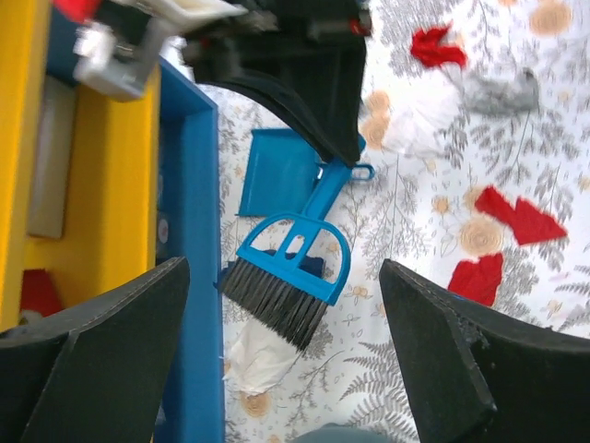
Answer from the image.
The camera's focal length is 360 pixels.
Which one is less deep in the scene, the spot at (65, 159) or the spot at (350, 71)? Tell me briefly. Should be the spot at (350, 71).
Give me the range from the camera to the spot at (229, 304). Measure in millimetres. Tell me briefly. Approximately 486 millimetres.
Which is at a greater distance from the camera, the spot at (239, 84) or the spot at (395, 110)? Answer in a sentence. I think the spot at (395, 110).
What is the Euclidean distance between the spot at (229, 304) and the spot at (239, 84)? Measure in millimetres. Tell me briefly. Straight line: 340 millimetres.
